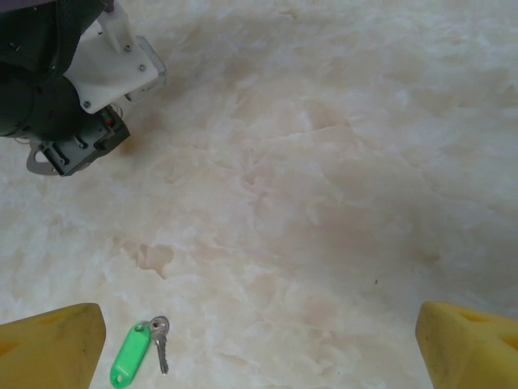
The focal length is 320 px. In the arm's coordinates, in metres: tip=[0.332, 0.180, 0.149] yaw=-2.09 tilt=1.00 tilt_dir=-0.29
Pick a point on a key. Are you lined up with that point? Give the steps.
Key: pixel (138, 353)
Going straight down, the gripper lands at: (331, 348)
Error right in the image ≈ -0.146 m
Error up in the image ≈ -0.001 m
Image right, in the arm's axes = (cos(yaw), sin(yaw)) = (cos(-2.09), sin(-2.09)) = (-0.496, -0.868)
Image up, in the arm's axes = (-sin(yaw), cos(yaw)) = (0.868, -0.496)
Move = error right × image right + error up × image up = -0.146 × (-0.496, -0.868) + (-0.001) × (0.868, -0.496) = (0.072, 0.127) m
New position = tip + move = (0.332, 0.180) + (0.072, 0.127) = (0.404, 0.307) m
Distance to move = √(0.072² + 0.127²) = 0.146 m
Lined up (within 0.02 m)? 0.146 ≥ 0.02, so no
